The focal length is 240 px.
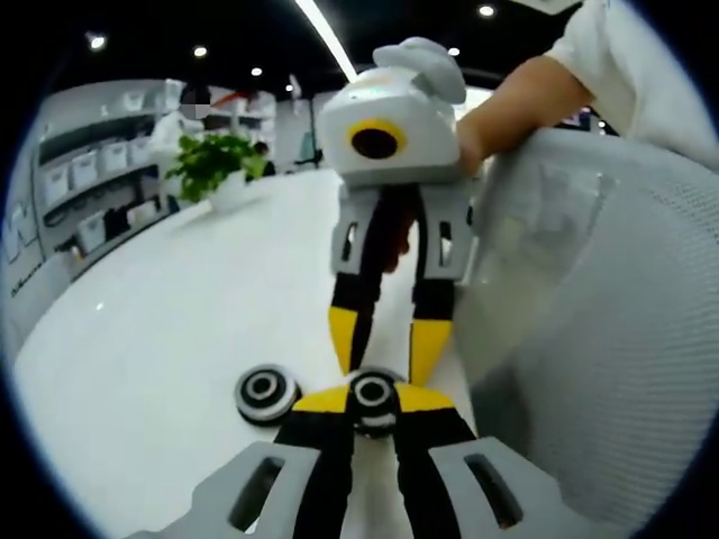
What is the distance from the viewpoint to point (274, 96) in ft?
11.056

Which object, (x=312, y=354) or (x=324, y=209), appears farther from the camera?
(x=324, y=209)

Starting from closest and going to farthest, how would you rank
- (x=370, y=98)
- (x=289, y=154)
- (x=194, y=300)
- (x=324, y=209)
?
(x=370, y=98)
(x=194, y=300)
(x=324, y=209)
(x=289, y=154)

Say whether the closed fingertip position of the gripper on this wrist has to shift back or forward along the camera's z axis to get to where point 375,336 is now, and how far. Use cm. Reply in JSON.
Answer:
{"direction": "forward", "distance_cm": 7.1}

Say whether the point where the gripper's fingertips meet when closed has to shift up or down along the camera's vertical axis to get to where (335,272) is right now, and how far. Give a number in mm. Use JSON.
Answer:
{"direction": "up", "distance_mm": 61}

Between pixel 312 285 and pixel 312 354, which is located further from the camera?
pixel 312 285

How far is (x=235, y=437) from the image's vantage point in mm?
107

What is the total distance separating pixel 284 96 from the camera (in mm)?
3508

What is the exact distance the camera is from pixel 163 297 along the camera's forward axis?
0.251 m

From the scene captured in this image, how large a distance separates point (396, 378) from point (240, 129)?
3866mm

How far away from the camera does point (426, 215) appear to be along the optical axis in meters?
0.132

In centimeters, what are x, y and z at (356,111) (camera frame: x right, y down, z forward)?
(-0.5, -7.3, 8.8)

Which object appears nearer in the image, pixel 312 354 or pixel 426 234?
pixel 426 234

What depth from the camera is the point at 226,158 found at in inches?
22.19

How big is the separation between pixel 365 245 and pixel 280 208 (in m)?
0.551

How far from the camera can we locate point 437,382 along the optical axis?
0.144 meters

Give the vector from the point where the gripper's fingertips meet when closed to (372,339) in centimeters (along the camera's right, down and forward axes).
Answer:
(0.0, -0.9, 6.9)

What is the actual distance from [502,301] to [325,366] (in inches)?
6.26

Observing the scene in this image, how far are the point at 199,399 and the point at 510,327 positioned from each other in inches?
10.01

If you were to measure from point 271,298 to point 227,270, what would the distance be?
0.126 m

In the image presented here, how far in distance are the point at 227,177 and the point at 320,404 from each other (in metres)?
0.760

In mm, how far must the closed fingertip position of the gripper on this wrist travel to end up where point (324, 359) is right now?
63

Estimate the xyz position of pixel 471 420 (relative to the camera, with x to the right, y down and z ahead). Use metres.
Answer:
(0.063, 0.087, 0.115)

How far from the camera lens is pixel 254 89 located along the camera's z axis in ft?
8.969

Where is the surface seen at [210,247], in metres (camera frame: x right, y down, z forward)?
(-0.311, -0.057, 0.398)

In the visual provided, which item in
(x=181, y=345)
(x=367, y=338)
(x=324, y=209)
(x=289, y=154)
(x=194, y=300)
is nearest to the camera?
(x=367, y=338)

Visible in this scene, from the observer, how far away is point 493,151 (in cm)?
18.5
